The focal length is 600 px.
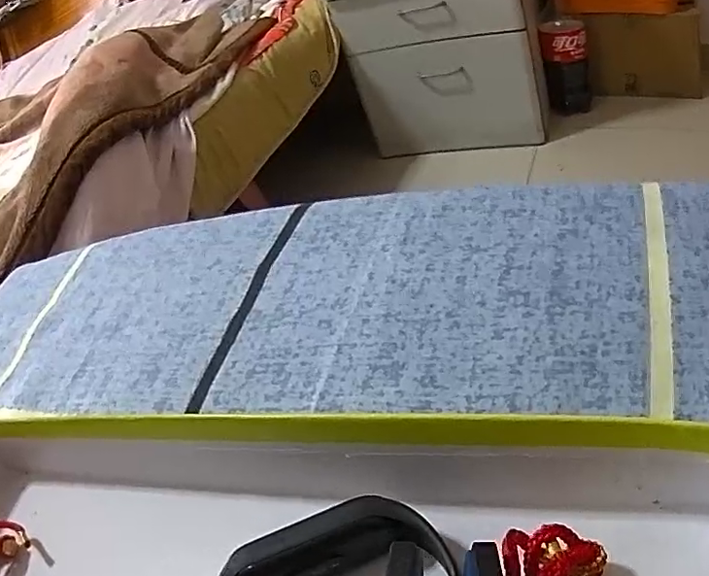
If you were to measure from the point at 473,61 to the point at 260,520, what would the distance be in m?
1.16

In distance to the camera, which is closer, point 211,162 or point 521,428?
point 521,428

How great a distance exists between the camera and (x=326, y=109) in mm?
1471

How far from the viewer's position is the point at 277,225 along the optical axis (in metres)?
0.28

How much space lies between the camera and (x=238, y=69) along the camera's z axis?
1.03 meters

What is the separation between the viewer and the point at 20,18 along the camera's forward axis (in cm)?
184.2

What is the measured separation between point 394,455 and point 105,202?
2.166 feet

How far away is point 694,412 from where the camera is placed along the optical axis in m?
0.14

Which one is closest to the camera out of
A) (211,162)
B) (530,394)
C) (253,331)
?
(530,394)

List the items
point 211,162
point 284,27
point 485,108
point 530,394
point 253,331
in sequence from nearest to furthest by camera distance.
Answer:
1. point 530,394
2. point 253,331
3. point 211,162
4. point 284,27
5. point 485,108

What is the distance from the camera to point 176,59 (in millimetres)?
1096

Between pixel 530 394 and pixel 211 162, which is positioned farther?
pixel 211 162

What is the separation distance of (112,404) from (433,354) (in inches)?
5.28

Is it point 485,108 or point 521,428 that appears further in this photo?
point 485,108

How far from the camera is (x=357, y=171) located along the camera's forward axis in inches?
54.47

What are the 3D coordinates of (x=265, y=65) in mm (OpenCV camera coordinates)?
(-172, -417, 1055)

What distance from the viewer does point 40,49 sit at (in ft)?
5.56

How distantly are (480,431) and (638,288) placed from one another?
8.7 centimetres

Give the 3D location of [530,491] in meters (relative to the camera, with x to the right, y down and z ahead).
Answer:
(0.041, 0.047, 0.130)

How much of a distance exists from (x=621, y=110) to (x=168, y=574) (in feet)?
4.57

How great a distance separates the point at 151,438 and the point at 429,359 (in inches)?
3.52

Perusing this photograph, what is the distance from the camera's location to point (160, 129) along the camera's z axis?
846 mm

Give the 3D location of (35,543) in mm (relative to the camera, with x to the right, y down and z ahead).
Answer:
(-124, 87, 187)
